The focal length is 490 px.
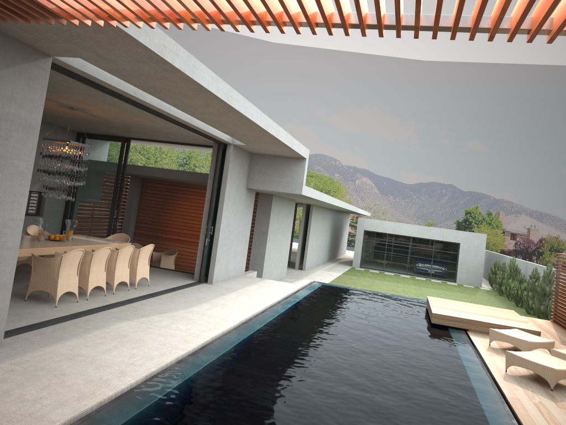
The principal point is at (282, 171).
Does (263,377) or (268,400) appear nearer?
(268,400)

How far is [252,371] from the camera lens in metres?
5.64

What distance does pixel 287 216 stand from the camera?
1747 centimetres

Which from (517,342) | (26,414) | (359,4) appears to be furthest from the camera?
(517,342)

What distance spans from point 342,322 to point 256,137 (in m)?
3.94

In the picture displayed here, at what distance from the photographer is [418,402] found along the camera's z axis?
5.36 metres

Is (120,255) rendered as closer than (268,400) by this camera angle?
No

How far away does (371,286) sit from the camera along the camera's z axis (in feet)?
64.4

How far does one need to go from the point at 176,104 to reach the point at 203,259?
187 inches

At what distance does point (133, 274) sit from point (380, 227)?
19.7 metres

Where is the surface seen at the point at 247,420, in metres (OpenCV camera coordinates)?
(-0.32, 2.21, 4.34)

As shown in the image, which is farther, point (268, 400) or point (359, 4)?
point (268, 400)

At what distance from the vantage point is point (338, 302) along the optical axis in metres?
11.1

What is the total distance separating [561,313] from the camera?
474 inches

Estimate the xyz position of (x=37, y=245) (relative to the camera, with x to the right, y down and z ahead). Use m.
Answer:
(-4.02, 1.21, 8.00)

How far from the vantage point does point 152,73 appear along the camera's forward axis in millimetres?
5790

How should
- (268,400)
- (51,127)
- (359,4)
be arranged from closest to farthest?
(359,4) < (268,400) < (51,127)

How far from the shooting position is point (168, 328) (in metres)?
6.95

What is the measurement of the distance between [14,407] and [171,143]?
9.16m

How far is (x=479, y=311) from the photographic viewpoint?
35.5 ft

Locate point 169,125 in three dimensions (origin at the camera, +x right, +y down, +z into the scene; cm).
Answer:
(-228, -92, 987)

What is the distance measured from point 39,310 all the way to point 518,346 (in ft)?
24.7

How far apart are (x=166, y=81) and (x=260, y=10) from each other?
10.5 feet
